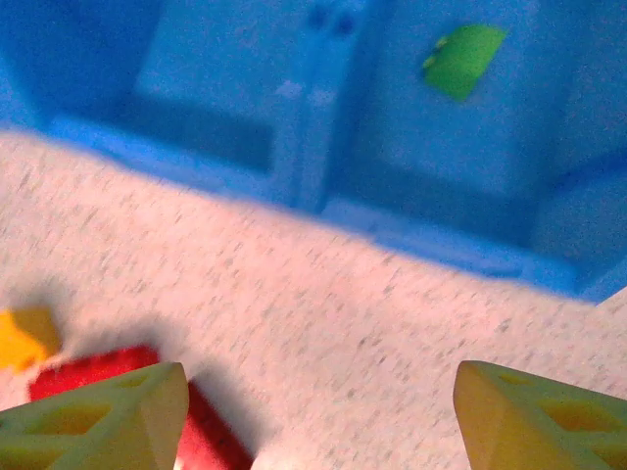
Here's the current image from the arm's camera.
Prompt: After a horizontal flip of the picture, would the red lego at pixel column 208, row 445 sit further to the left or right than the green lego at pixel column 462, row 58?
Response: right

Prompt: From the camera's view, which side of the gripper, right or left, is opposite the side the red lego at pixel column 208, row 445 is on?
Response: right

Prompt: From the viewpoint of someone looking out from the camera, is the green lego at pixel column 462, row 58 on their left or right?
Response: right

